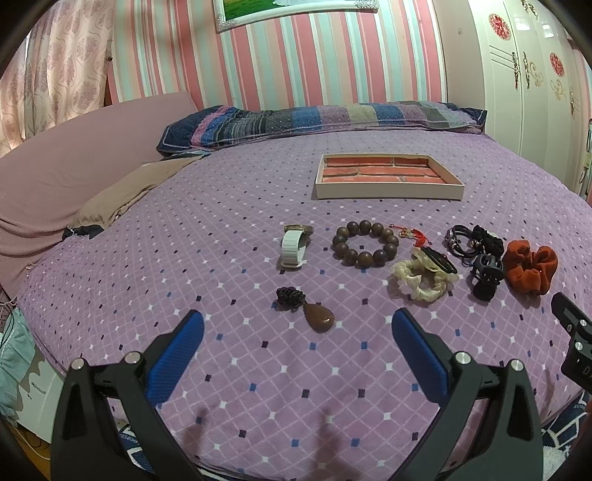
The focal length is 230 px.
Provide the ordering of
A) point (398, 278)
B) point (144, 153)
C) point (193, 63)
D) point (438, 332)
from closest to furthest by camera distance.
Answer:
1. point (438, 332)
2. point (398, 278)
3. point (144, 153)
4. point (193, 63)

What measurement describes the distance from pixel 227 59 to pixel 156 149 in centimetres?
103.6

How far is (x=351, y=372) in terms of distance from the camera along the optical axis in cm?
18.5

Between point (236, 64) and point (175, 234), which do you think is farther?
point (236, 64)

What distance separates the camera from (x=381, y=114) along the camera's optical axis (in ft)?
3.61

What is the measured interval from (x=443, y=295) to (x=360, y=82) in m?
1.88

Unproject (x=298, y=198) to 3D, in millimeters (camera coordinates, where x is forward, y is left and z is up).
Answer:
(488, -5, 97)

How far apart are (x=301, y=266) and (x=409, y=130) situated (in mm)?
1206

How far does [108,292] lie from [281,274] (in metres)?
0.33

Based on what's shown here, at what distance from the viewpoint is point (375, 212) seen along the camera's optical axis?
0.39m

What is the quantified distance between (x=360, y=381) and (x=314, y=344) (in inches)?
2.41

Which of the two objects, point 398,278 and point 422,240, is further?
point 422,240

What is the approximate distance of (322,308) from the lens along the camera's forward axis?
23.8 centimetres

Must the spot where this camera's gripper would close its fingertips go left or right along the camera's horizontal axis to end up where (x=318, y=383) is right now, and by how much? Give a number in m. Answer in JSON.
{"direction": "right", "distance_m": 0.021}

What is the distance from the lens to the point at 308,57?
54.88 inches

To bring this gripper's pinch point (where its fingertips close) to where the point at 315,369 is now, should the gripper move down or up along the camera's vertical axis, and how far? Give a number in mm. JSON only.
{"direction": "down", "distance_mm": 86}

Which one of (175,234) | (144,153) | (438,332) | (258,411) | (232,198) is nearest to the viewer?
(258,411)

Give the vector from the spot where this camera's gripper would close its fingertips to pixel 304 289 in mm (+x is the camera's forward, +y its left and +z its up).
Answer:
(140, -10, -21)

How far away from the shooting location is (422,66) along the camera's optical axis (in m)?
1.25

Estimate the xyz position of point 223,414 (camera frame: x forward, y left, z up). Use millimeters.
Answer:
(163, 70, -164)

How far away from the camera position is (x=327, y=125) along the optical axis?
114.9cm

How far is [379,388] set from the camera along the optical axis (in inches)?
6.54

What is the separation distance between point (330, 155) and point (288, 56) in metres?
1.49

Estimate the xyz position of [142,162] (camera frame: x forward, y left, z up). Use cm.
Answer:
(114.6, 97.9, 51.2)

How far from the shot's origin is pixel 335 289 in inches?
10.29

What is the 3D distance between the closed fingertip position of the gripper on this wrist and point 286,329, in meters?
0.12

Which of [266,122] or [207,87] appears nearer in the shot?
[266,122]
